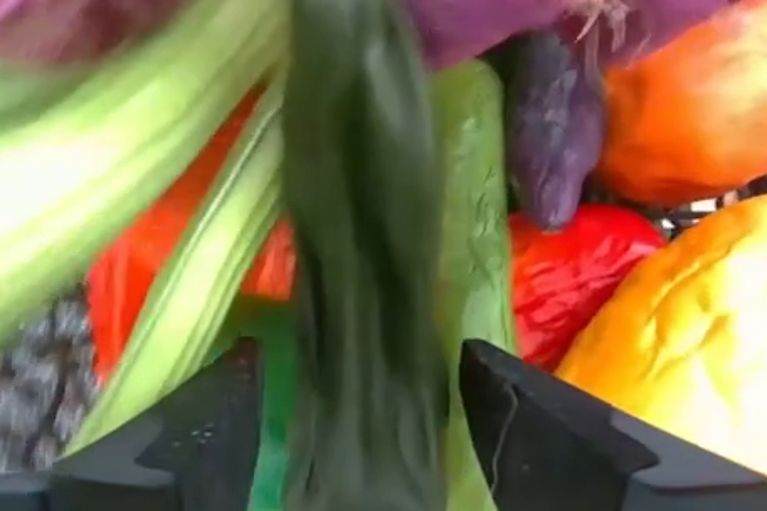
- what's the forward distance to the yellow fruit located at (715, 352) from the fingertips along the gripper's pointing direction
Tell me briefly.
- 0.6 inches.
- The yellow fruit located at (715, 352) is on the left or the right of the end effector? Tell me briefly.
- Hmm, right.
